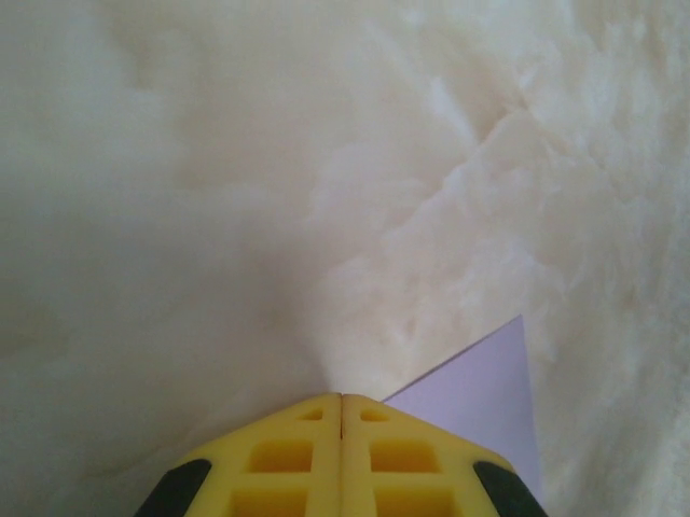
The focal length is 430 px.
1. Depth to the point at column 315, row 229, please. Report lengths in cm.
around 9.2 centimetres
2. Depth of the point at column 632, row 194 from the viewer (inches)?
around 8.1 inches
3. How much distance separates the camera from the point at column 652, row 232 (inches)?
around 8.9 inches
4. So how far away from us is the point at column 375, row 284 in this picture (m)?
around 0.103 metres
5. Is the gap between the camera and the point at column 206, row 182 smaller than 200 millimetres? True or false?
true
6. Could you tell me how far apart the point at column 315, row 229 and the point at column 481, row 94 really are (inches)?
around 2.9 inches
